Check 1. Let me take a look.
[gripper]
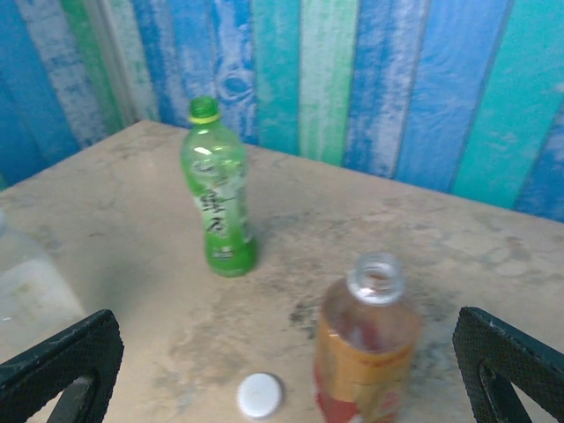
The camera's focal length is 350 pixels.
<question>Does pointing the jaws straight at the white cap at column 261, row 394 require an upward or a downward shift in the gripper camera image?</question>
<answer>down</answer>
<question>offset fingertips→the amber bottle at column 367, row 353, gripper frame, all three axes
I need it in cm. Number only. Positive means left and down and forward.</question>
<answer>(-4.9, 10.3, 7.7)</answer>
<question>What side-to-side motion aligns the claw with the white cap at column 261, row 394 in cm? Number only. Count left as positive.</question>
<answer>2.2</answer>
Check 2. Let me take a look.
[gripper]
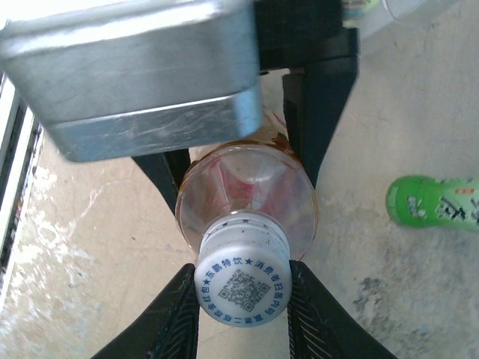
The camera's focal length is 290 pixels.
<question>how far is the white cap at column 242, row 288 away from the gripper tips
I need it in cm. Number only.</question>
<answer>1.2</answer>
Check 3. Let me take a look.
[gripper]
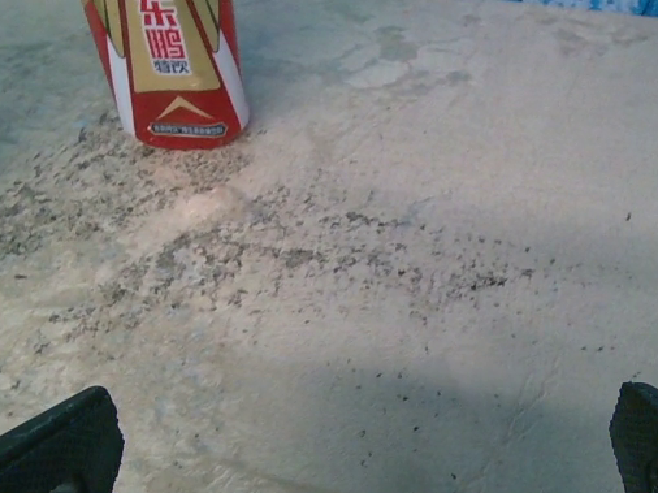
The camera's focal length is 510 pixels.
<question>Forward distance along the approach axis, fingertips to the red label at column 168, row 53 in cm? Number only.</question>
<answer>16.5</answer>
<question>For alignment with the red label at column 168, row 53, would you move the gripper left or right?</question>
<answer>left</answer>
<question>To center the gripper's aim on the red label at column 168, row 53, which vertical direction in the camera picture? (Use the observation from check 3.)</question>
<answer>up</answer>
